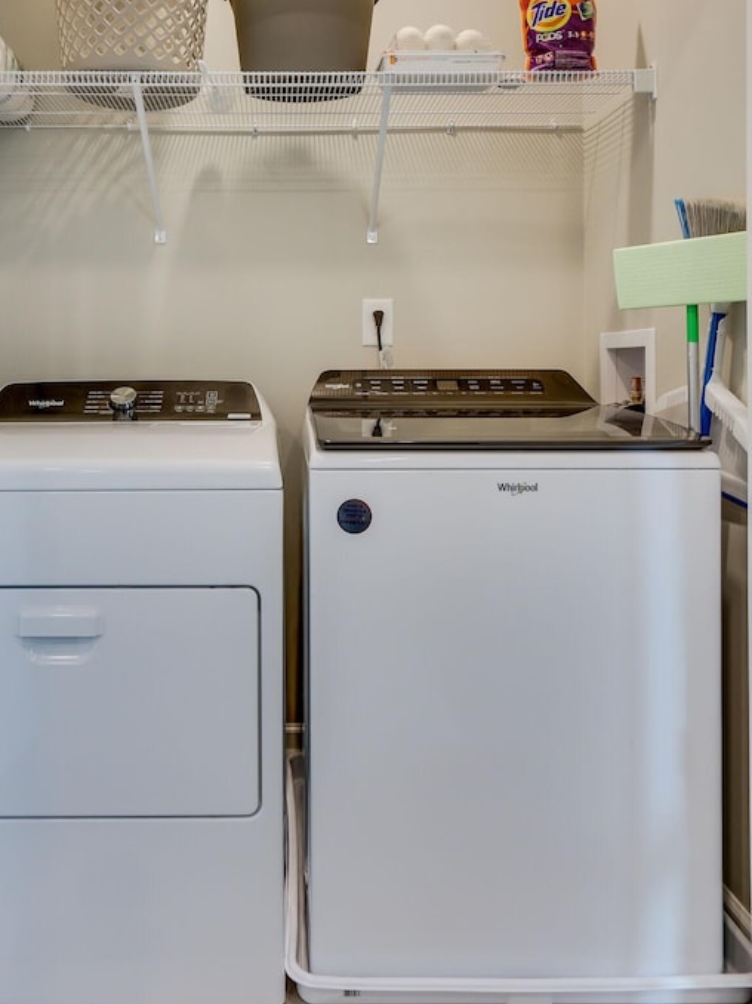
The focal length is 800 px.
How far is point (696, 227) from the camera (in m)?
1.32
